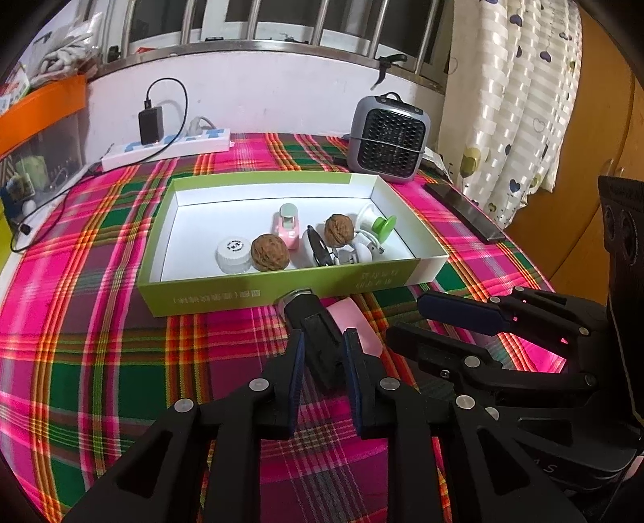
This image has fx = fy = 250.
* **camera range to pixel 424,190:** 38 cm
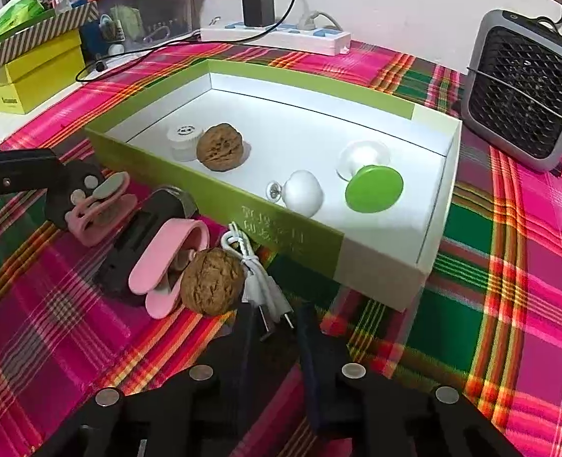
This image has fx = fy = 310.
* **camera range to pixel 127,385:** 11 cm
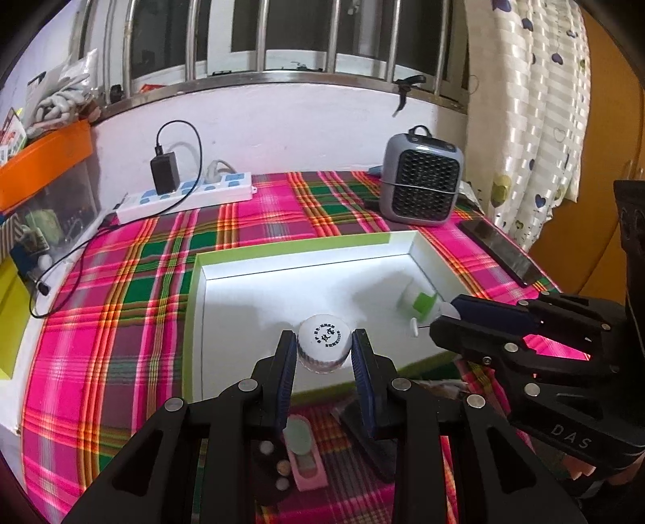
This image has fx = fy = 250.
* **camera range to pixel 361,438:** 12 cm
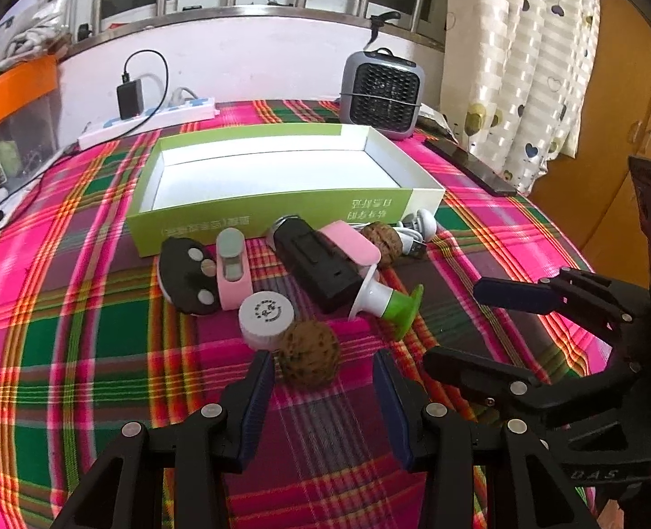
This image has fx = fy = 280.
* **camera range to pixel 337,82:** 54 cm
